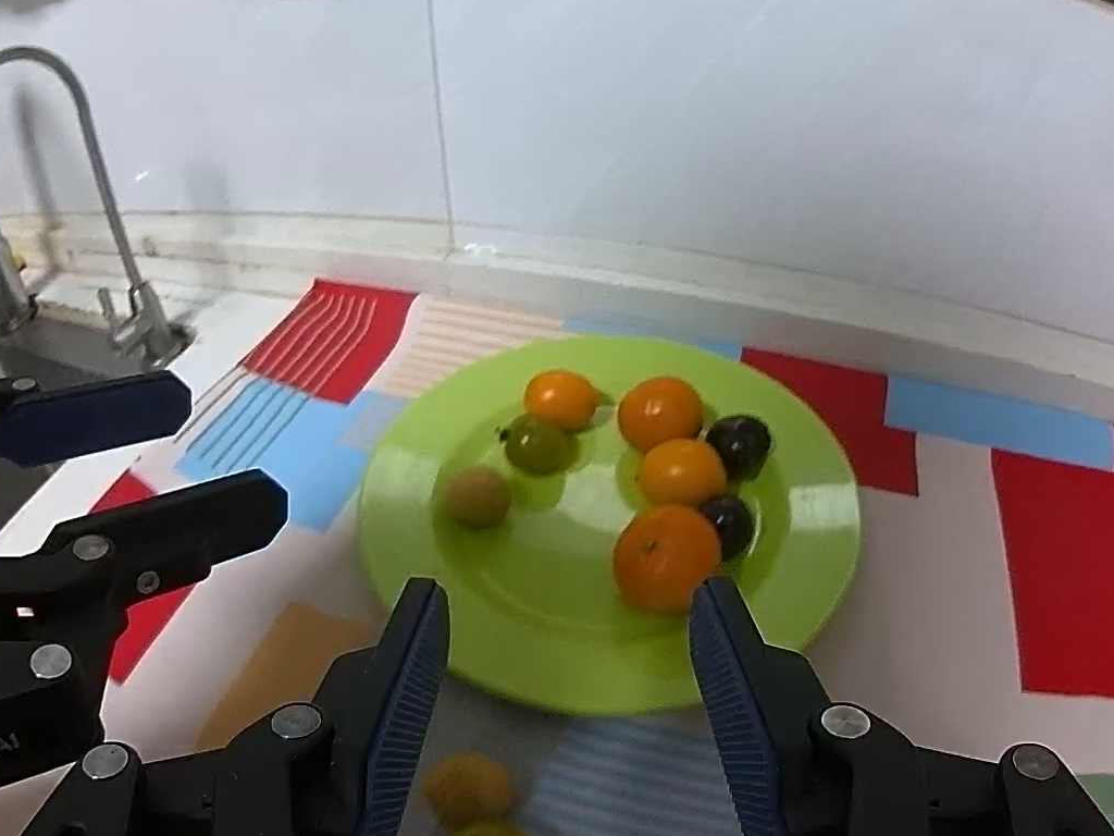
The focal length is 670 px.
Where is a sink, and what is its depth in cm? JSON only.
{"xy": [16, 363], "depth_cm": 46.1}
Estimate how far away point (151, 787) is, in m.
0.06
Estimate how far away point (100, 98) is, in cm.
42.2
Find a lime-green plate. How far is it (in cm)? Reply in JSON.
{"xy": [560, 651], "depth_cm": 23.2}
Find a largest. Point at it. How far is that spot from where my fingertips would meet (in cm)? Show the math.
Where the fingertips would meet: pixel (574, 597), depth ~ 12.9 cm
Largest: pixel (666, 555), depth ~ 23.3 cm
Forward = object depth - fingertip depth = 23.3 - 12.9 = 10.4 cm
Right of the fingertips ~ 3.3 cm
Down from the fingertips ~ 1.4 cm
Total distance = sqrt(forward**2 + right**2 + down**2) = sqrt(10.4**2 + 3.3**2 + 1.4**2) = 11.0 cm
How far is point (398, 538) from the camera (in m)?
0.27
